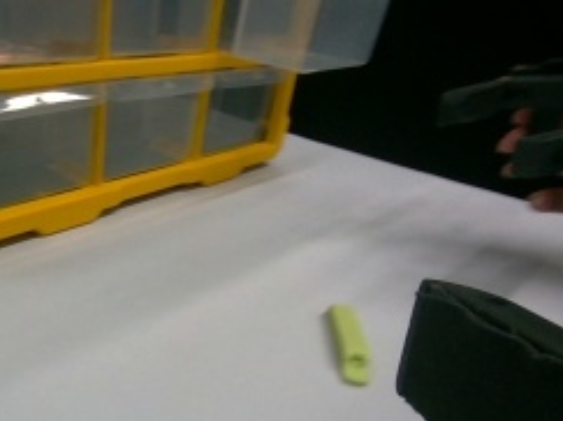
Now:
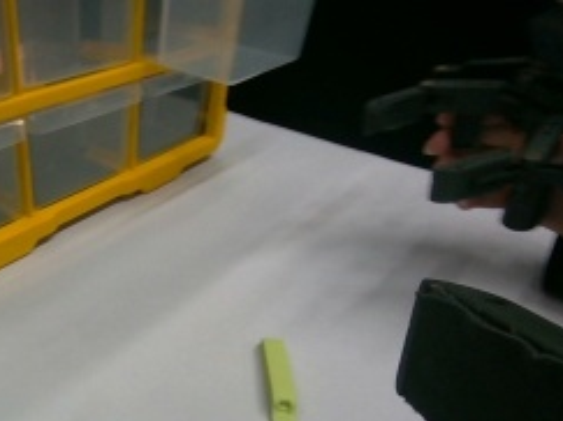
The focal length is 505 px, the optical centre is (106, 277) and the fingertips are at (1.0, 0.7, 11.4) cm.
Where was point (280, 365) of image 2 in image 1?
[351, 326]
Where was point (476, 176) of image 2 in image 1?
[562, 148]
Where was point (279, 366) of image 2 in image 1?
[350, 327]
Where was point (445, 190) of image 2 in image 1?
[532, 160]
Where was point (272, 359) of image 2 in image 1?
[342, 321]
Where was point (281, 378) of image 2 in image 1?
[353, 336]
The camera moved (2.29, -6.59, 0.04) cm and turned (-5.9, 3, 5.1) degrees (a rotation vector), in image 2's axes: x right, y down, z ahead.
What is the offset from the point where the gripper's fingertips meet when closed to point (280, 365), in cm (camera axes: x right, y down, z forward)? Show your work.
Match in image 1: (351, 326)
Lens distortion: small
Corrected for the turn = (351, 326) rotated by (5.9, -3, -5.1) degrees = (320, 253)
Shift in y = 253 − 365 = -112 px
Pixels from centre = 253 − 277 = -24 px
Depth = (focal length × move down − pixels from centre × move ahead) ÷ shift = (505 × (-6.59) − (-24) × 0.04) ÷ (-112) = (-3327.95 − (-0.96)) ÷ (-112) = -3326.99 ÷ (-112) = 29.7 cm
Right of the camera = (x − centre x) × depth ÷ focal length = (280 − 106) × 29.7 ÷ 505 = 10.2 cm
Down from the camera = (y − centre y) × depth ÷ focal length = (365 − 277) × 29.7 ÷ 505 = 5.2 cm
Offset = (right, down, depth) − fingertips = (10.2, 5.2, 29.7) − (1.0, 0.7, 11.4) = (9.2, 4.5, 18.3) cm
Between the fingers? no
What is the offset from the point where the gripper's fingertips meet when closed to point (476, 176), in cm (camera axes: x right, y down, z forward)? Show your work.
Match in image 1: (562, 148)
Lens distortion: small
Corrected for the turn = (562, 148) rotated by (5.9, -3, -5.1) degrees = (516, 59)
Shift in y = 59 − 176 = -117 px
Pixels from centre = 59 − 277 = -218 px
Depth = (focal length × move down − pixels from centre × move ahead) ÷ shift = (505 × (-6.59) − (-218) × 0.04) ÷ (-117) = (-3327.95 − (-8.72)) ÷ (-117) = -3319.23 ÷ (-117) = 28.4 cm
Right of the camera ≈ 21.0 cm
Down from the camera ≈ -5.8 cm
Offset = (right, down, depth) − fingertips = (21.0, -5.8, 28.4) − (1.0, 0.7, 11.4) = (20.0, -6.5, 17.0) cm
Between the fingers? no
